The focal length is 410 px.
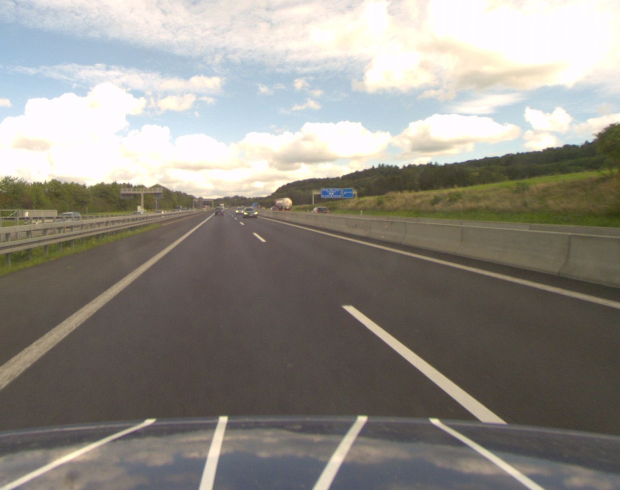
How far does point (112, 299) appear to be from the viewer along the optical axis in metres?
7.18

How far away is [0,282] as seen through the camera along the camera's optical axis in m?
8.73

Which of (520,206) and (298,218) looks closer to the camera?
(298,218)

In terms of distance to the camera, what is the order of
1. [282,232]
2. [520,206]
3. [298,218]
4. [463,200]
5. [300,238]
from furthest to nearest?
[463,200]
[520,206]
[298,218]
[282,232]
[300,238]

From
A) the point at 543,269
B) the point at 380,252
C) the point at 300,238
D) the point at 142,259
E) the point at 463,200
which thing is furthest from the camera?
the point at 463,200

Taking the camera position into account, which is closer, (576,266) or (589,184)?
(576,266)

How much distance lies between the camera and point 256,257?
42.9 feet

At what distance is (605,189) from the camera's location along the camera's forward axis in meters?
35.5

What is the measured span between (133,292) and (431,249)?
9362 mm

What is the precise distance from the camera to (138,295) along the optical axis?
24.9ft

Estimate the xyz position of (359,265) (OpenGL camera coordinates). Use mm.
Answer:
(1122, -518, -11437)

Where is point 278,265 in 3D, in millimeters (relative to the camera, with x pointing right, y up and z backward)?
(-1015, -550, -11494)

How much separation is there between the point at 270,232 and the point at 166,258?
11666mm

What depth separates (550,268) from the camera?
30.9 feet

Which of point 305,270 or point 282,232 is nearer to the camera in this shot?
point 305,270

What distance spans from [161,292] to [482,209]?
42.6 m

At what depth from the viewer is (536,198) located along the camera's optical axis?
40684 millimetres

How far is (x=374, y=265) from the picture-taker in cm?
1148

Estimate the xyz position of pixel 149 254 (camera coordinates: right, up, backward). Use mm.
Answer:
(-5987, -359, -14266)

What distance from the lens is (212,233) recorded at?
2468 centimetres

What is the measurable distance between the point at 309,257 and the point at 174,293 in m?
6.14

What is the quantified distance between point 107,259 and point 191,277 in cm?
522

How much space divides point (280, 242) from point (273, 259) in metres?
5.61
